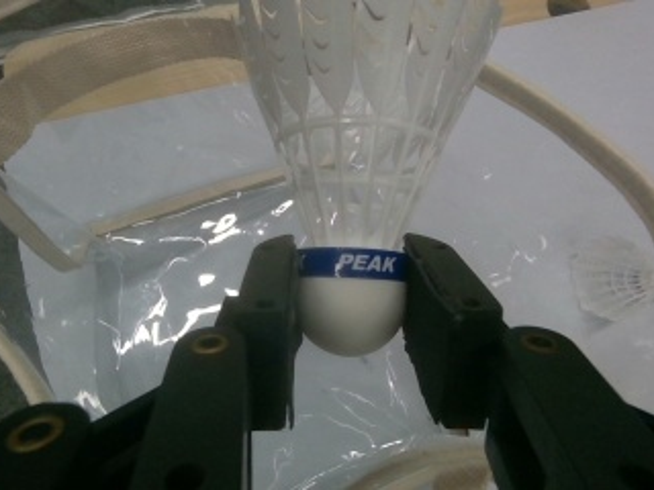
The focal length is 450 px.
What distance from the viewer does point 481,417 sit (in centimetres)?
8.2

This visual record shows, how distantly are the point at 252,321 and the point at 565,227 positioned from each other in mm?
369

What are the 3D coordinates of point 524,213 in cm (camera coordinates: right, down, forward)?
(16.3, -2.6, 37.5)

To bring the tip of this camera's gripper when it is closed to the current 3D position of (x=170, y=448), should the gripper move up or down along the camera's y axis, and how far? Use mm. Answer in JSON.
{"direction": "down", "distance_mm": 16}

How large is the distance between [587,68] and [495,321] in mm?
446

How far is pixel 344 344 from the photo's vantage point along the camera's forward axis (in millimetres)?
94

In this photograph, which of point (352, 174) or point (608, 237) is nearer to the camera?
point (352, 174)

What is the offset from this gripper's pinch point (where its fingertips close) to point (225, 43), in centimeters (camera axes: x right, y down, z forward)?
(-5.3, -10.4, 9.7)

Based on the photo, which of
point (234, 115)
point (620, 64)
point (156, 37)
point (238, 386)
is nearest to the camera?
point (238, 386)

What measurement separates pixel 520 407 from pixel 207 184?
1.013ft

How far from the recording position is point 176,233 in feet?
1.074

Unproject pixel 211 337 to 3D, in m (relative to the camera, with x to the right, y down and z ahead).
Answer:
(-0.019, 0.015, 0.073)

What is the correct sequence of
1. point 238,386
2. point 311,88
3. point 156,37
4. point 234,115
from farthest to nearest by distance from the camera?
1. point 234,115
2. point 156,37
3. point 311,88
4. point 238,386

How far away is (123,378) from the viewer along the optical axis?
297mm

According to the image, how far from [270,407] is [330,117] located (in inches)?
2.20

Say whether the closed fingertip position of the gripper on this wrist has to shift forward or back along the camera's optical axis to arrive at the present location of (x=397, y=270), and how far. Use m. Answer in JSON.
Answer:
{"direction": "back", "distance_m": 0.019}

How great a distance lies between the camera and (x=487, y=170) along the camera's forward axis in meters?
0.381

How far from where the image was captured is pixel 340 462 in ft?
0.998

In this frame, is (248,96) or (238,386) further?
(248,96)

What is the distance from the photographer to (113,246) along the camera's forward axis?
0.318m

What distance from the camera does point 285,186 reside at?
34.8 cm

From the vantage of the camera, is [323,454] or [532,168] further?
[532,168]

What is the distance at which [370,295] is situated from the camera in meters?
0.092

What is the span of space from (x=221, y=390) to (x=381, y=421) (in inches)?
11.02

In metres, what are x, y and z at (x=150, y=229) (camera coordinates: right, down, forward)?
(-0.132, -0.011, 0.325)

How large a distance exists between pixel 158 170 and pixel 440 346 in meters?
0.309

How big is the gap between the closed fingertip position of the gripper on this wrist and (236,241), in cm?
23.1
